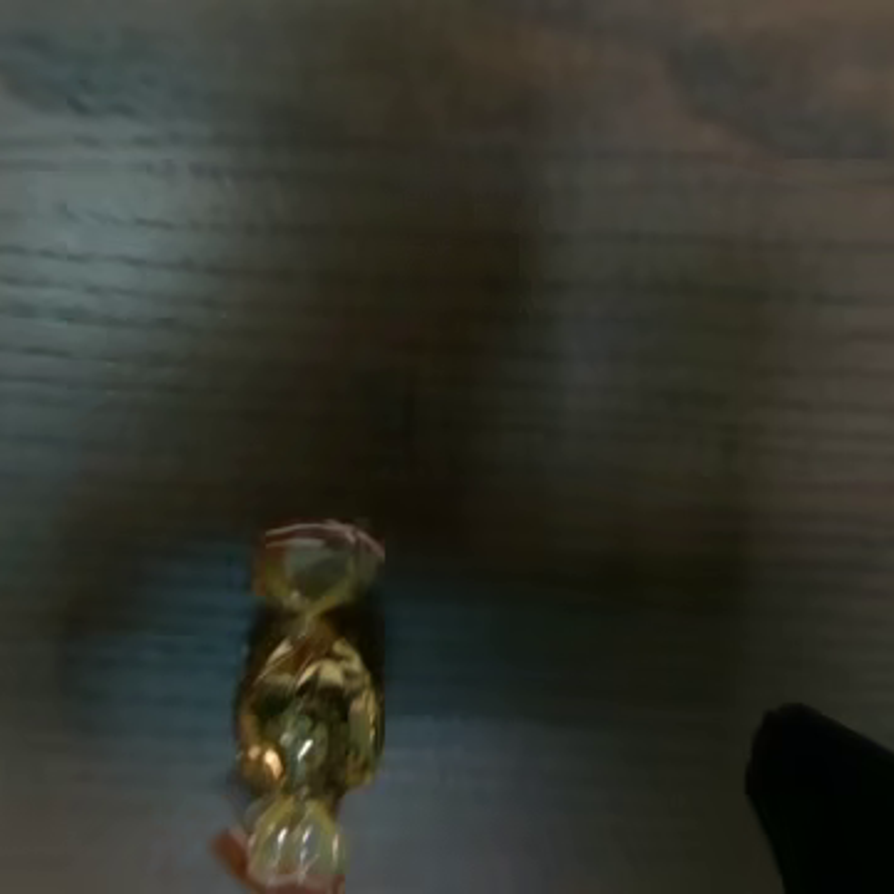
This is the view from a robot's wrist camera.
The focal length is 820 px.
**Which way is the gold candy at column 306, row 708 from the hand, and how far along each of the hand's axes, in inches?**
I'd say 0.4 inches to the left, 0.3 inches down and 0.2 inches forward.

